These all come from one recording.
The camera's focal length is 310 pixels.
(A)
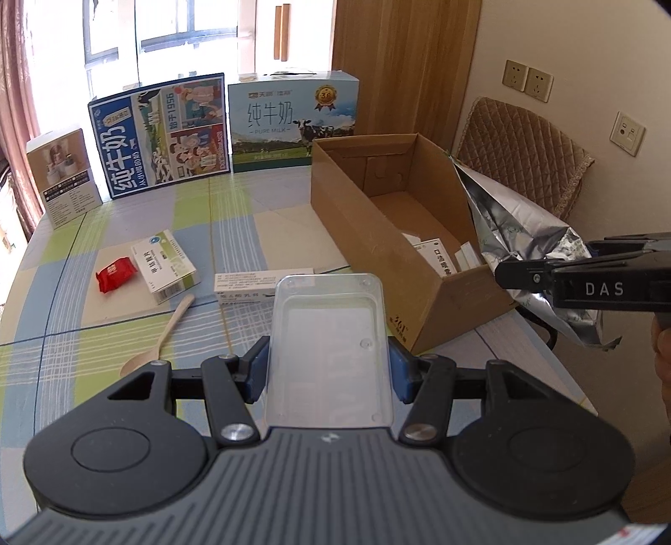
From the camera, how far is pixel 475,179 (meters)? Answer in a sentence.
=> The distance from the camera to pixel 475,179 is 0.190 m.
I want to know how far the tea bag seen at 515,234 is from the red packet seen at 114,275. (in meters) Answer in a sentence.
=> The segment joining the tea bag seen at 515,234 and the red packet seen at 114,275 has a length of 0.475 m.
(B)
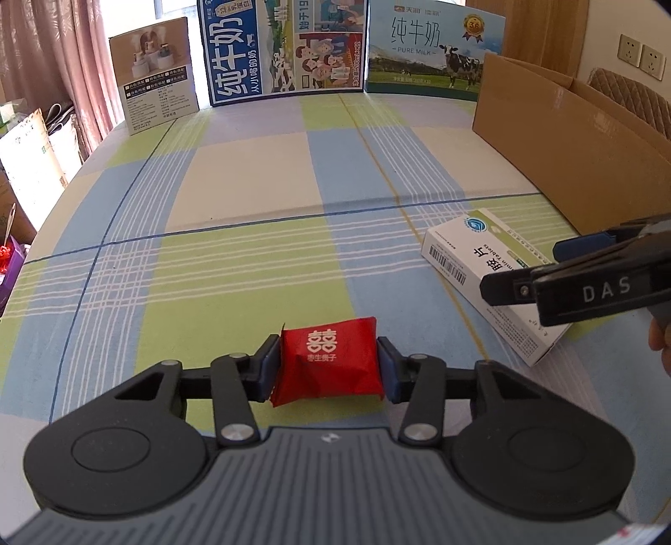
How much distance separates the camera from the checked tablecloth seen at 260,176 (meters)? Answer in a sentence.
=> Measured from the camera, the checked tablecloth seen at 260,176 is 0.308 m away.
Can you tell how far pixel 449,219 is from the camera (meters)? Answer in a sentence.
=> The z-distance from the camera to pixel 449,219 is 0.265 m.
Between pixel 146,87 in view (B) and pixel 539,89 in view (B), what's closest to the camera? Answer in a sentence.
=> Comparing pixel 146,87 in view (B) with pixel 539,89 in view (B), the nearer to the camera is pixel 539,89 in view (B).
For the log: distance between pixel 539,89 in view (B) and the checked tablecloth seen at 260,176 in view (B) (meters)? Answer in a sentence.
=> Pixel 539,89 in view (B) and the checked tablecloth seen at 260,176 in view (B) are 0.328 m apart.
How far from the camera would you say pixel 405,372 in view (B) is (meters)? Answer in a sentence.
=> The range from the camera to pixel 405,372 in view (B) is 0.103 m.
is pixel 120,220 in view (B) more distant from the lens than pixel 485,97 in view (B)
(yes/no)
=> no
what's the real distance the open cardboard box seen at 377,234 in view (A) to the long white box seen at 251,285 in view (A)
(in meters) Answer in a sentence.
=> The direct distance between the open cardboard box seen at 377,234 in view (A) and the long white box seen at 251,285 in view (A) works out to 0.159 m.
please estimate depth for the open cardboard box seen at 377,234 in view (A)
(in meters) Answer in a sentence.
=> The depth at the open cardboard box seen at 377,234 in view (A) is 0.346 m.
